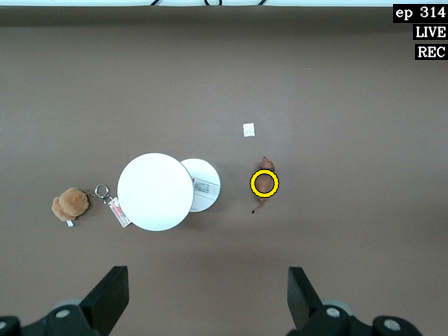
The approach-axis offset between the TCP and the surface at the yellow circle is 40.2cm.
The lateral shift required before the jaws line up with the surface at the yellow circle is 9.0cm right.
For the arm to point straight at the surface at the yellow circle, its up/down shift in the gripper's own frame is 0.2cm up.
